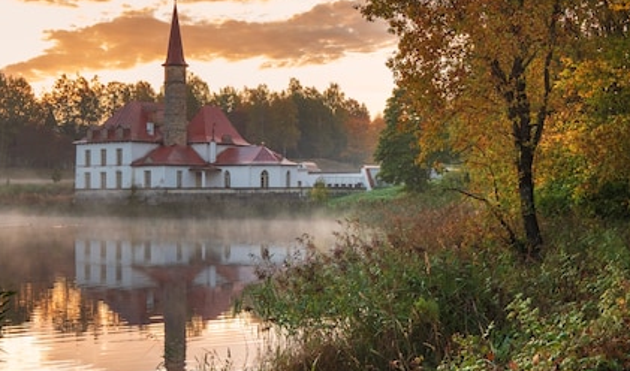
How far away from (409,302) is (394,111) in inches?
1770

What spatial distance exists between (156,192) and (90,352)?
52.8 m

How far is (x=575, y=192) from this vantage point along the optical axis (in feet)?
54.6

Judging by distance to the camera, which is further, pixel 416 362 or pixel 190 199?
pixel 190 199

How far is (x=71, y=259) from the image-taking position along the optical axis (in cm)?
2916

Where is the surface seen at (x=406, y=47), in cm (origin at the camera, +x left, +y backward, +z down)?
(-163, -1359, -247)

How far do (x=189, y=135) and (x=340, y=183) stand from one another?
620 inches

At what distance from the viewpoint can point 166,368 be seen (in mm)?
11355

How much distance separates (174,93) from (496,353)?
64259 millimetres

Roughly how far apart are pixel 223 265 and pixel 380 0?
1461 centimetres

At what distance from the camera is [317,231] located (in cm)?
3758

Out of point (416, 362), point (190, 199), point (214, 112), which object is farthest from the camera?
point (214, 112)

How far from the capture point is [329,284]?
13281 millimetres

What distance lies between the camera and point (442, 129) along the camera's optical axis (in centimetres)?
1424

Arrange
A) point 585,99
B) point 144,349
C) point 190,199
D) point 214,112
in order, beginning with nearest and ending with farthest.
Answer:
point 144,349 < point 585,99 < point 190,199 < point 214,112

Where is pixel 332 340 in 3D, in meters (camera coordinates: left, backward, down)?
(-0.22, -9.31, 1.90)

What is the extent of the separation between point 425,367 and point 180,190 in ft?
188

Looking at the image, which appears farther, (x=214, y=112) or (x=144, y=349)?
(x=214, y=112)

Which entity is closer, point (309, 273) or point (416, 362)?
point (416, 362)

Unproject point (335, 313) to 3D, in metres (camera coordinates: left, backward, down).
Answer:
(-0.31, -11.22, 1.89)

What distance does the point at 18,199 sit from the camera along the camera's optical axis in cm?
6188

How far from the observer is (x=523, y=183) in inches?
568

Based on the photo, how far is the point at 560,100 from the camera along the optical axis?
1431 cm
